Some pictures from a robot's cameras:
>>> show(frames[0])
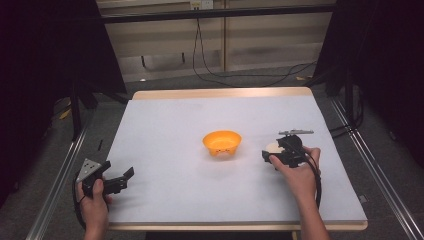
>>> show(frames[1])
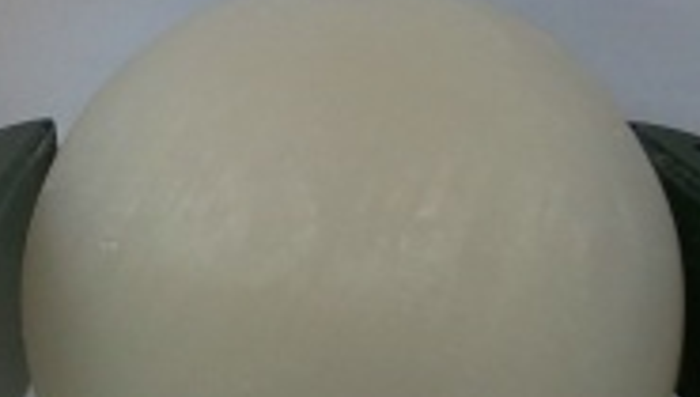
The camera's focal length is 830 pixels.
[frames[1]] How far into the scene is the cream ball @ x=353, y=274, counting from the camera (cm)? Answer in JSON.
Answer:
{"estimate_cm": 6}
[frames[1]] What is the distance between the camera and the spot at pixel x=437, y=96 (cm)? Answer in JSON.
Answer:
{"estimate_cm": 7}
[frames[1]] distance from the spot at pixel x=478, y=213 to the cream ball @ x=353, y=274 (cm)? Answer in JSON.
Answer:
{"estimate_cm": 1}
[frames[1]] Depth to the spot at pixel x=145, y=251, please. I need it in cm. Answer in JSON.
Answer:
{"estimate_cm": 7}
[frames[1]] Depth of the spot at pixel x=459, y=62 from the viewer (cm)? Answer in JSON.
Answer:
{"estimate_cm": 7}
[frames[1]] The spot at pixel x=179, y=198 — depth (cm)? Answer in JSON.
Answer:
{"estimate_cm": 7}
